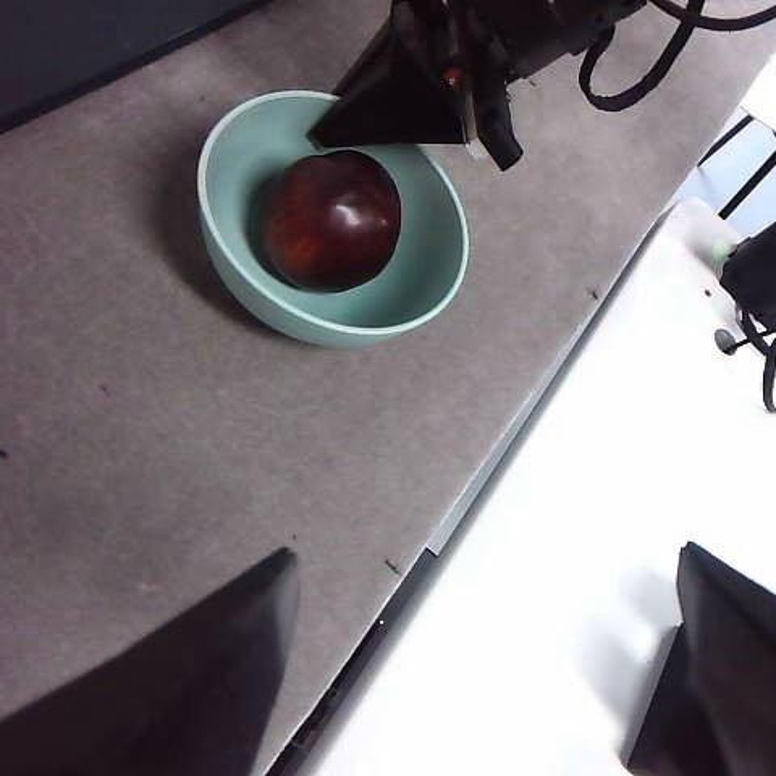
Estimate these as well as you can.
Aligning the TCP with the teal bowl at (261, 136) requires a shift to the left.
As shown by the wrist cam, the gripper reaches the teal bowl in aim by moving up.
